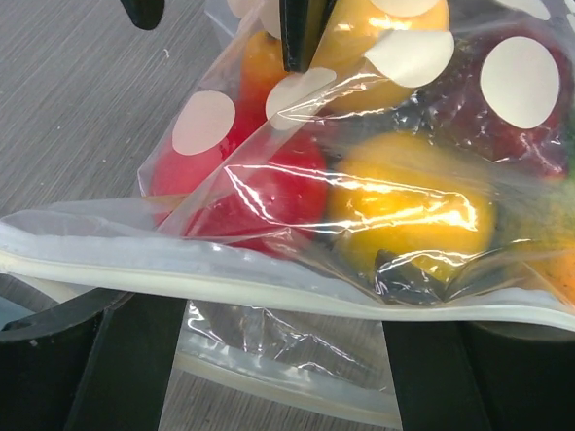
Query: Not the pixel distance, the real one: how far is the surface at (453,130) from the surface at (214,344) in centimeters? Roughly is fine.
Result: 15
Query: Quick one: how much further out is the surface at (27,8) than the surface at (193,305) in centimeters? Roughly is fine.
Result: 17
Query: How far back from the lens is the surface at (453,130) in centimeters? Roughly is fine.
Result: 13
